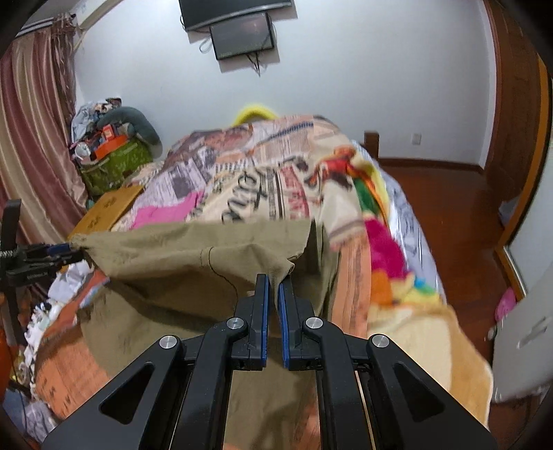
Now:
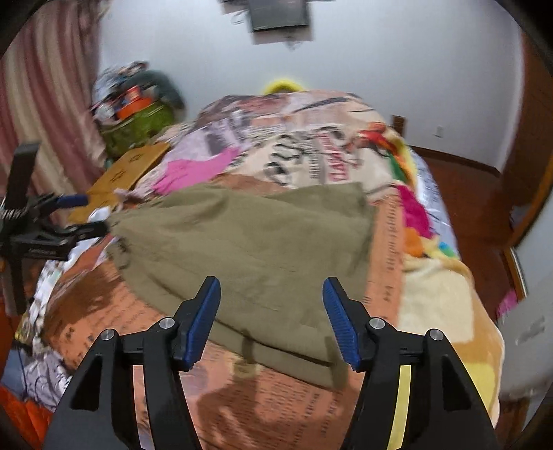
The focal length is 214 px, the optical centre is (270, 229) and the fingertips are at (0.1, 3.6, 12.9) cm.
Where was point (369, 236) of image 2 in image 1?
[331, 289]
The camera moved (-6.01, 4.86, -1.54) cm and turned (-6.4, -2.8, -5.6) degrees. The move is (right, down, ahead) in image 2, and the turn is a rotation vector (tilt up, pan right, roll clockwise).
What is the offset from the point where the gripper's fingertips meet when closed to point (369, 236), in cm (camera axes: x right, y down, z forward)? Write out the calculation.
Match in image 1: (331, 289)
Lens distortion: small
Without the rotation = (331, 289) rotated by (6.4, 2.8, 5.6) degrees = (336, 271)
Disparity in y = 271 − 236 = 35 px
Pixels from centre = 271 − 229 = 42 px
Depth = (focal length × move down − pixels from centre × move ahead) ÷ disparity = (214 × 4.86 − 42 × (-1.54)) ÷ 35 = (1040.04 − (-64.68)) ÷ 35 = 1104.72 ÷ 35 = 31.6 cm
Right of the camera ≈ 15.9 cm
Down from the camera ≈ 1.1 cm
Offset = (right, down, depth) − fingertips = (15.9, 1.1, 31.6) − (0.1, 3.6, 12.9) = (15.8, -2.5, 18.7) cm
Between the fingers? no
